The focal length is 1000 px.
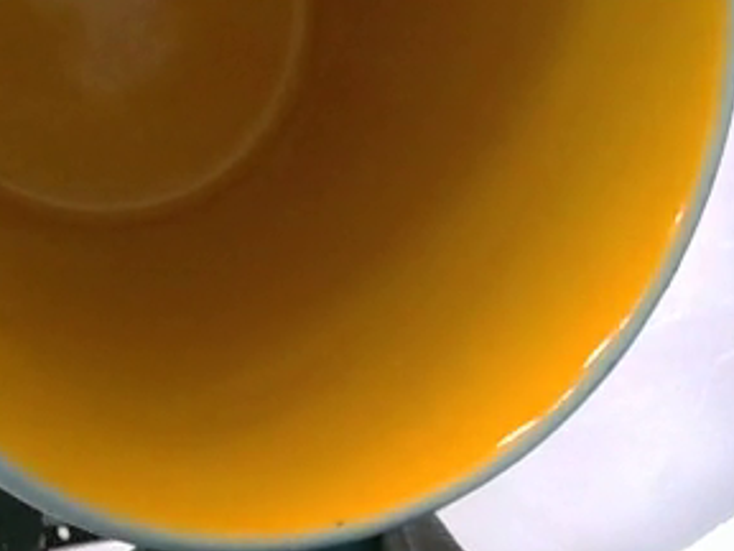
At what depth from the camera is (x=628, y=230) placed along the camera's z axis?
106mm

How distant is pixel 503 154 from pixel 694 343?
2.258 feet

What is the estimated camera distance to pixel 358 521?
0.318 ft

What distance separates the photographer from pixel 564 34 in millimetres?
117

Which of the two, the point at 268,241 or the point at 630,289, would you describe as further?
the point at 268,241

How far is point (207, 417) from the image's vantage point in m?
0.110

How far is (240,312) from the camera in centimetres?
13.0

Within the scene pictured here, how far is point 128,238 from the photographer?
0.145 metres

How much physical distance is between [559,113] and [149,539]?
0.066 meters

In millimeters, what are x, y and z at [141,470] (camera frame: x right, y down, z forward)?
(-23, 19, 98)

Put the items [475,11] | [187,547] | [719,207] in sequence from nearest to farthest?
[187,547] → [475,11] → [719,207]

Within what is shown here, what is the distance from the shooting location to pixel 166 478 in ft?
0.323

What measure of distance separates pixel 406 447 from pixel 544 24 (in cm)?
5.2

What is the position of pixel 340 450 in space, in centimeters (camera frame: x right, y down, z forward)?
(-0.3, 1.9, 10.6)

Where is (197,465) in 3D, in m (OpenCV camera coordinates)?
(-0.018, 0.020, 0.102)

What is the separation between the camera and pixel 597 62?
0.372 feet

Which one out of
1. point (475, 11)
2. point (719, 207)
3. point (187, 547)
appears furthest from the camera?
point (719, 207)

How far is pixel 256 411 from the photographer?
11.2 centimetres

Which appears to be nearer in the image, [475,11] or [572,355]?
[572,355]

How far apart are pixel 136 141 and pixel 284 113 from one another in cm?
2.3

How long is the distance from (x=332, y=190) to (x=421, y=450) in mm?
51

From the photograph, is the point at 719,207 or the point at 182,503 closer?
the point at 182,503
